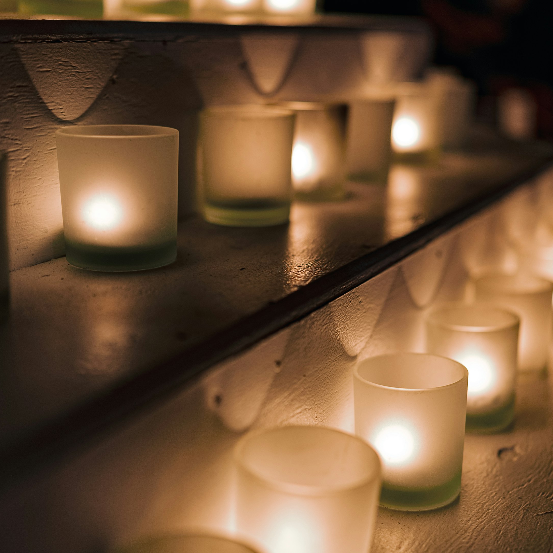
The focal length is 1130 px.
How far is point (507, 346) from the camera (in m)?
0.63
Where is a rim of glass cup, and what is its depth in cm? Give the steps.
Location: (307, 487)
Edge pixels: (234, 458), (380, 471)
Span in pixels = √((380 − 234)² + (471 − 458)²) = 147 px
Actual span ≈ 5.8 cm
Distance from the camera = focal length × actual span / span in pixels = 1130 × 5.8 / 147 = 44.6 cm
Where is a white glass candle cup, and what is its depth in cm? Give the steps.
Location: (413, 424)
Edge pixels: (402, 353), (427, 509)
Span in pixels = √((427 − 402)² + (509 − 353)²) = 158 px
Actual span ≈ 7.5 cm
Distance from the camera = focal length × actual span / span in pixels = 1130 × 7.5 / 158 = 53.6 cm
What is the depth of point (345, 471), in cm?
47.4
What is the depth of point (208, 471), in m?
0.47
